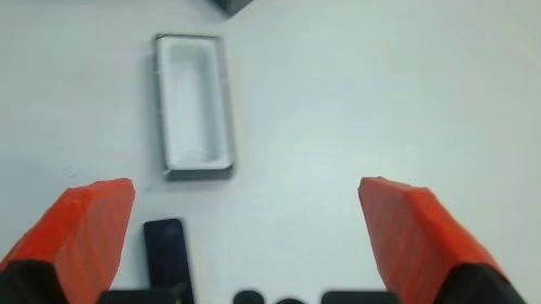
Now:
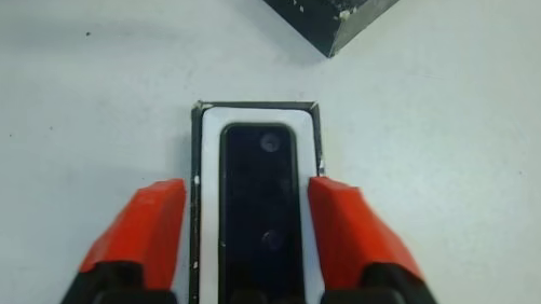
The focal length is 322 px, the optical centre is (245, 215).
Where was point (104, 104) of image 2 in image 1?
[94, 37]
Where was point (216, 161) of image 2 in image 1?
[167, 64]
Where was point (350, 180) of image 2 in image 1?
[241, 85]
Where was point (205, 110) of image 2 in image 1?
[158, 38]
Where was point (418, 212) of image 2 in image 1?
[276, 102]
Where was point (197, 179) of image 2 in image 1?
[157, 73]
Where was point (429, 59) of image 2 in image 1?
[283, 24]
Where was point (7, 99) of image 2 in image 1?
[29, 31]
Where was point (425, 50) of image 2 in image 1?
[281, 19]
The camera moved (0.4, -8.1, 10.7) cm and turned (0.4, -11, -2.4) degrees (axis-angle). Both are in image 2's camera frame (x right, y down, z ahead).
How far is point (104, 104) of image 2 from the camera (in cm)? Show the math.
Same point in image 1: (94, 37)
Lens distortion: small
With the camera's turn undone = (94, 37) rotated by (-0.4, 11, 2.4) degrees = (171, 47)
Parallax in x = 171 − 104 = 67 px
Pixels from centre = 171 − 245 = -74 px
Depth = (focal length × move right − pixels from centre × move ahead) ÷ parallax = (322 × 0.4 − (-74) × 10.7) ÷ 67 = (128.8 − (-791.8)) ÷ 67 = 920.6 ÷ 67 = 13.7 cm
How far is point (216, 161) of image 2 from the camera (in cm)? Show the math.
Same point in image 1: (167, 64)
Lens distortion: small
With the camera's turn undone = (167, 64) rotated by (-0.4, 11, 2.4) degrees = (237, 69)
Parallax in y = 69 − 161 = -92 px
Pixels from centre = 69 − 215 = -146 px
Depth = (focal length × move down − pixels from centre × move ahead) ÷ parallax = (322 × (-8.1) − (-146) × 10.7) ÷ (-92) = (-2608.2 − (-1562.2)) ÷ (-92) = -1046 ÷ (-92) = 11.4 cm
